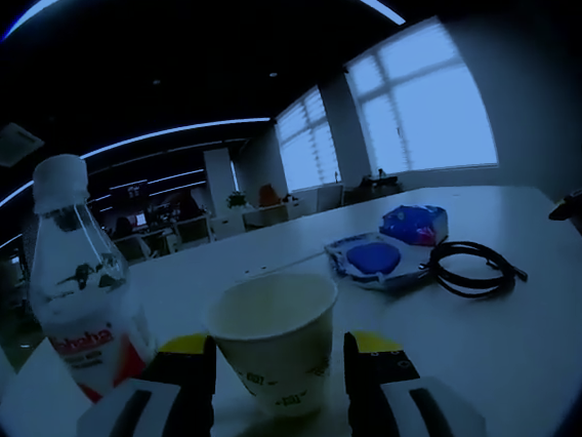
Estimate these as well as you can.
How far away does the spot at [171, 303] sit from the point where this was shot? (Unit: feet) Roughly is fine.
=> 1
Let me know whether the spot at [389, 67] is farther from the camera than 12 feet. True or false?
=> false
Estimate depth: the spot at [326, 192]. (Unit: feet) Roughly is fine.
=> 9
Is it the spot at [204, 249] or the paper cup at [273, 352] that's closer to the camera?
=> paper cup at [273, 352]
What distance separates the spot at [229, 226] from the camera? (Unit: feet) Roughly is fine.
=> 9
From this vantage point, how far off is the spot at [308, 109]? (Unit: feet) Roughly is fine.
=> 13
